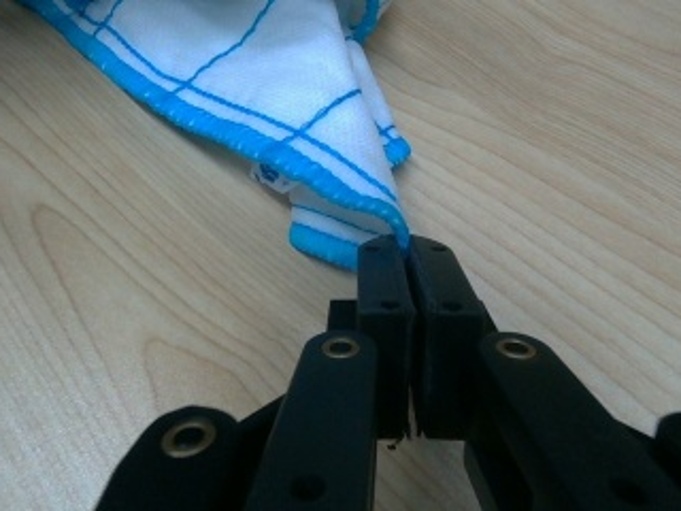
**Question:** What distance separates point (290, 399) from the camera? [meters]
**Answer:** About 0.061 meters.

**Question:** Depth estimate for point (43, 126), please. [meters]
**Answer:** About 0.157 meters.

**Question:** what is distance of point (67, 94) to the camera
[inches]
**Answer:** About 6.5 inches.

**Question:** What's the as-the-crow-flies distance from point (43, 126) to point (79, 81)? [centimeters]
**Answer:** About 2.4 centimeters.

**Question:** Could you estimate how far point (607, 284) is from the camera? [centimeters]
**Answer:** About 12.6 centimeters.

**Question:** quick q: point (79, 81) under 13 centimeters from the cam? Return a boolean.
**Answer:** False

